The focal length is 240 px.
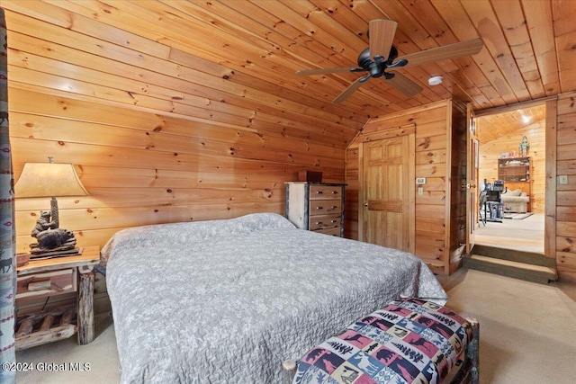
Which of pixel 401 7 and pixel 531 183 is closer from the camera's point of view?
pixel 401 7

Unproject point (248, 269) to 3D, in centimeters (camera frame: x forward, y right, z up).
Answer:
(143, -23, -45)

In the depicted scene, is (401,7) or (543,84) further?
(543,84)

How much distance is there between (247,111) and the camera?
9.29ft

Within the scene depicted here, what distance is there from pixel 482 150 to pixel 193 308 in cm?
1083

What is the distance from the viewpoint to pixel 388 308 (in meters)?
1.28

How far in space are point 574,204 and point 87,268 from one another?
16.6 ft

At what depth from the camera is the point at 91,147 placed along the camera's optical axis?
2.12m

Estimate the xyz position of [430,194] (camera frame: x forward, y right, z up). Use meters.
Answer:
(3.37, 1.96, -0.04)

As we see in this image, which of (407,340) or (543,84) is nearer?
(407,340)

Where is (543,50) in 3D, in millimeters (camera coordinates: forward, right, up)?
(2113, 2204, 1221)

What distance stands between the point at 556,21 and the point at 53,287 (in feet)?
13.0

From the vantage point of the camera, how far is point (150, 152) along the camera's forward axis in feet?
8.00

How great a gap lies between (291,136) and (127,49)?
2.08 meters

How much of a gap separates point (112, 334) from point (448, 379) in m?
2.34

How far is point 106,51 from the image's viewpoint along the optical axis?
5.85 feet

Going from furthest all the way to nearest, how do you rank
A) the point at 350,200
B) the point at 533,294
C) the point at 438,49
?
the point at 350,200 > the point at 533,294 > the point at 438,49

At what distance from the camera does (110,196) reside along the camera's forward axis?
2.24 metres

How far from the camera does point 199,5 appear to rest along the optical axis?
154 cm

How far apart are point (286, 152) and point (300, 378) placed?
289 cm

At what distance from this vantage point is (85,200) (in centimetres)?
213

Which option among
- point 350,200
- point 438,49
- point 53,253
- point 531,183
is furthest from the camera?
point 531,183

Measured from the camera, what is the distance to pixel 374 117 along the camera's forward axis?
3922 mm
